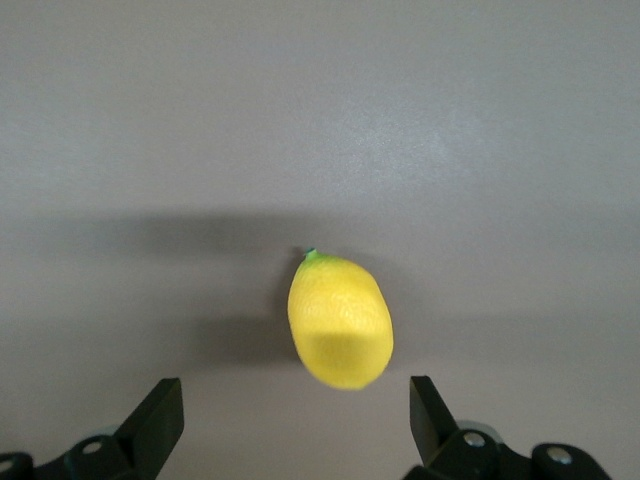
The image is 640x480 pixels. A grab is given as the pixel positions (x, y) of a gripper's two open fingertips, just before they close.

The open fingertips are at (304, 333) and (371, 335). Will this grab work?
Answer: No

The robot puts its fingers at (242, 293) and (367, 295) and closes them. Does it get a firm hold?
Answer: No

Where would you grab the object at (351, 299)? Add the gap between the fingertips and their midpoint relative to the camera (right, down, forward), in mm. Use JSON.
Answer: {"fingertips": [[273, 322], [405, 306]], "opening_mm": 82, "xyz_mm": [10, 45, 238]}

